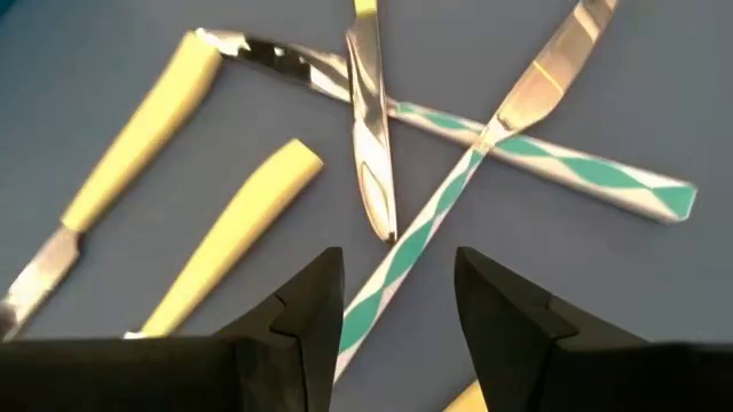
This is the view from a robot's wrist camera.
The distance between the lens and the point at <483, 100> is 166 mm.
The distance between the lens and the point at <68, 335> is 176 mm.
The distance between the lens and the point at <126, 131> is 180 mm.
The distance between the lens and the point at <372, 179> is 163 mm.
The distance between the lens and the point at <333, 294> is 81 mm.
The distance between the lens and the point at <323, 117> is 175 mm.
